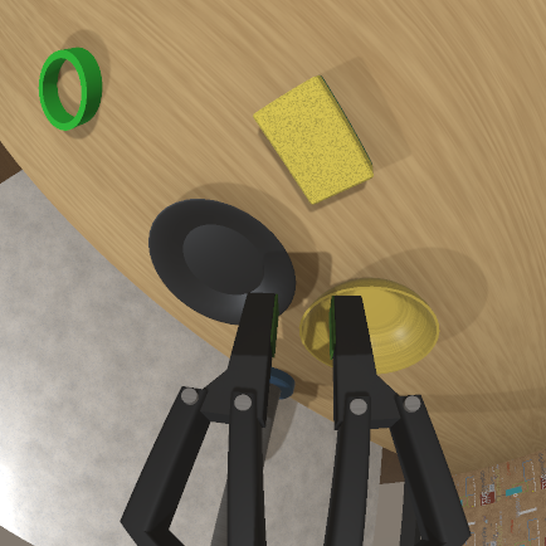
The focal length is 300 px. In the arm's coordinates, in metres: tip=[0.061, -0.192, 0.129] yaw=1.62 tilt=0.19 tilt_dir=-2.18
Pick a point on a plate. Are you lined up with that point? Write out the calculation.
Plate: pixel (218, 258)
Where the gripper would land: (337, 163)
Gap right in the picture ~ -0.129 m
Gap up in the picture ~ -0.133 m
Picture right, in the arm's axes = (cos(yaw), sin(yaw)) = (cos(1.62), sin(1.62)) = (-0.049, 0.999)
Picture up, in the arm's axes = (-sin(yaw), cos(yaw)) = (-0.999, -0.049)
Move = gap right * picture right + gap up * picture up = -0.129 * (-0.049, 0.999) + (-0.133) * (-0.999, -0.049) = (0.139, -0.122) m
Target = tip + move = (0.061, -0.192) + (0.139, -0.122) = (0.200, -0.314) m
Distance to move = sqrt(0.139**2 + (-0.122)**2) = 0.185 m
Lined up (within 0.02 m)? 0.185 >= 0.02, so no
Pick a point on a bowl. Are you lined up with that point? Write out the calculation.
Bowl: pixel (388, 323)
Where the gripper would land: (337, 163)
Gap right in the picture ~ 0.079 m
Gap up in the picture ~ -0.202 m
Picture right, in the arm's axes = (cos(yaw), sin(yaw)) = (cos(1.62), sin(1.62)) = (-0.049, 0.999)
Picture up, in the arm's axes = (-sin(yaw), cos(yaw)) = (-0.999, -0.049)
Move = gap right * picture right + gap up * picture up = 0.079 * (-0.049, 0.999) + (-0.202) * (-0.999, -0.049) = (0.198, 0.089) m
Target = tip + move = (0.061, -0.192) + (0.198, 0.089) = (0.259, -0.103) m
Distance to move = sqrt(0.198**2 + 0.089**2) = 0.217 m
Lined up (within 0.02 m)? 0.217 >= 0.02, so no
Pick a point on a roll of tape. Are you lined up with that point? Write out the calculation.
Roll of tape: pixel (88, 86)
Where the gripper would land: (337, 163)
Gap right in the picture ~ -0.247 m
Gap up in the picture ~ 0.079 m
Picture right, in the arm's axes = (cos(yaw), sin(yaw)) = (cos(1.62), sin(1.62)) = (-0.049, 0.999)
Picture up, in the arm's axes = (-sin(yaw), cos(yaw)) = (-0.999, -0.049)
Move = gap right * picture right + gap up * picture up = -0.247 * (-0.049, 0.999) + 0.079 * (-0.999, -0.049) = (-0.067, -0.251) m
Target = tip + move = (0.061, -0.192) + (-0.067, -0.251) = (-0.006, -0.443) m
Distance to move = sqrt((-0.067)**2 + (-0.251)**2) = 0.260 m
Lined up (within 0.02 m)? 0.260 >= 0.02, so no
